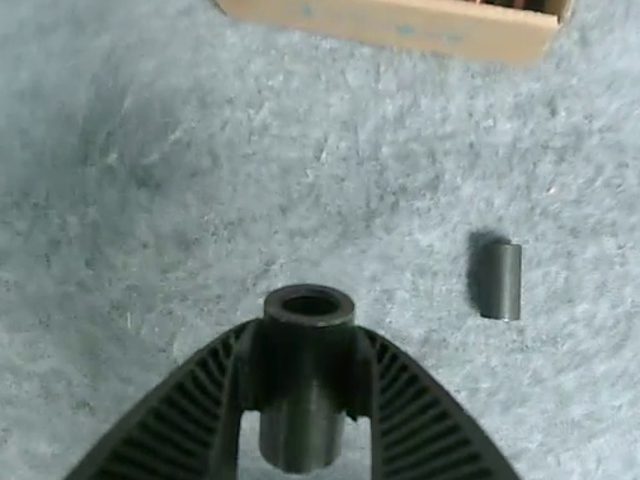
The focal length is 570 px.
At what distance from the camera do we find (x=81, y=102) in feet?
1.007

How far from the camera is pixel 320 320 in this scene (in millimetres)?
111

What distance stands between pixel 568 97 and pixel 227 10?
6.68 inches

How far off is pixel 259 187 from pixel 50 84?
0.421 ft

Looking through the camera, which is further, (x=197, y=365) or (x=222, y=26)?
(x=222, y=26)

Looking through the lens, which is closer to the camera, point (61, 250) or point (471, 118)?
point (471, 118)

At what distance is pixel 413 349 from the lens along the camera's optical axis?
10.80 inches

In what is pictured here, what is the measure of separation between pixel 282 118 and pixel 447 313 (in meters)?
0.126

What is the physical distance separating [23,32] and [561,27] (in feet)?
0.916

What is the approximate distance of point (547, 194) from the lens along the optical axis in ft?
0.873

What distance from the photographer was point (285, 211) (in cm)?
28.7

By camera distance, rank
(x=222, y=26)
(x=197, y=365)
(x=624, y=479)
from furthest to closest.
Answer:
(x=222, y=26)
(x=624, y=479)
(x=197, y=365)

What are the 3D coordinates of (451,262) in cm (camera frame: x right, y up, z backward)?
(6.3, -1.1, -27.3)

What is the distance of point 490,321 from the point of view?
0.881 feet

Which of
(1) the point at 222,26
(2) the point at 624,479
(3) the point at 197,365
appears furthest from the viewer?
(1) the point at 222,26

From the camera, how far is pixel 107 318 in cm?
29.9

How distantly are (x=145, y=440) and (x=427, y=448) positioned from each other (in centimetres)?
4.4

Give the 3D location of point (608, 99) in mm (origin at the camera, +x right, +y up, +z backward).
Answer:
(135, 66, -264)

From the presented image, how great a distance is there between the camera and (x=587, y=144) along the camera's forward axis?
0.868 feet

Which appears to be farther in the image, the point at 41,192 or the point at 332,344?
the point at 41,192

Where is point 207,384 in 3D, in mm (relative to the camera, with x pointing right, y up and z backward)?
(-20, -26, -104)

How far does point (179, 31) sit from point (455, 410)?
264 mm

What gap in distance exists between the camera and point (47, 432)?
30.2cm
